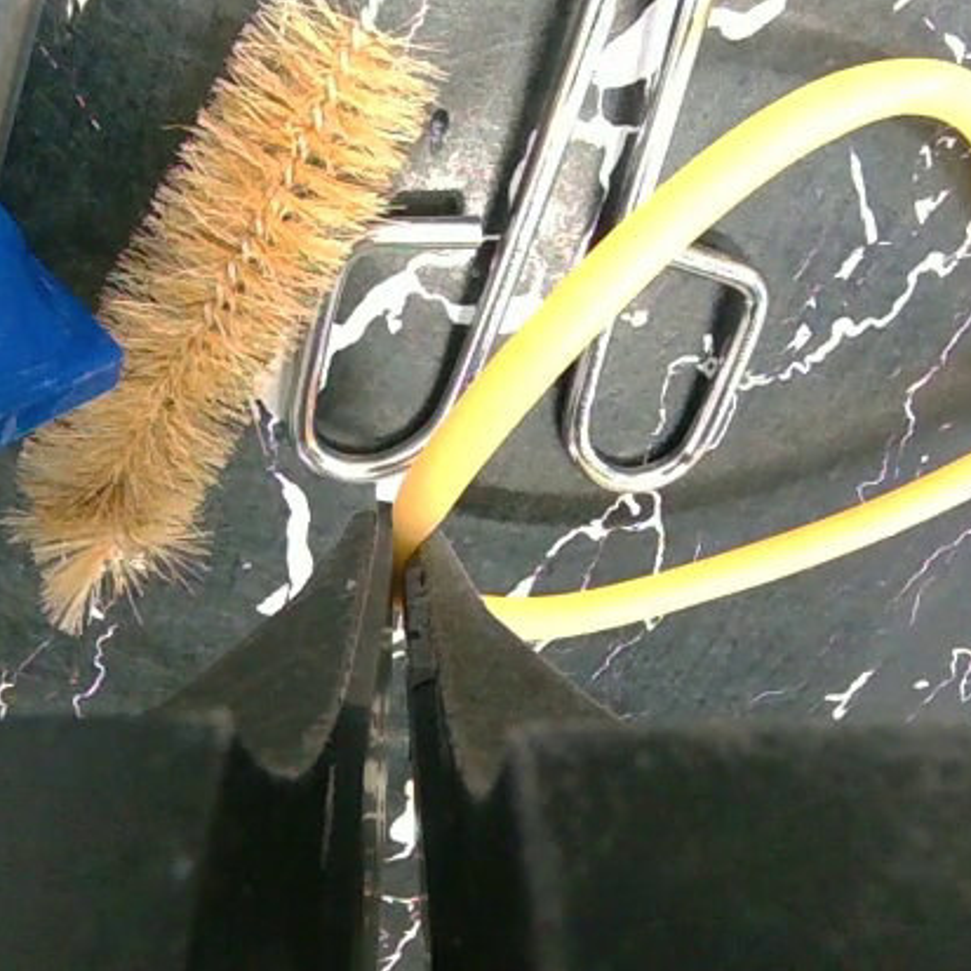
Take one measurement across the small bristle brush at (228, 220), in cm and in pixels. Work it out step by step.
Actual span ≈ 2.5 cm
Edge pixels: (162, 185), (334, 278)
Apparent span = √((334 - 162)² + (278 - 185)²) = 196 px
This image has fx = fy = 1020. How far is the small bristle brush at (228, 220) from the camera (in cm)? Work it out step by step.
Depth = focal length · actual span / apparent span = 1020 · 2.5 / 196 = 13.0 cm
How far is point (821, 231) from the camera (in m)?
0.167
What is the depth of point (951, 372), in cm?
19.0
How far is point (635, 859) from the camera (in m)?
0.031
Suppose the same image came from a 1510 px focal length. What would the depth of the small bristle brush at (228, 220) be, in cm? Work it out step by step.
Depth = focal length · actual span / apparent span = 1510 · 2.5 / 196 = 19.3 cm
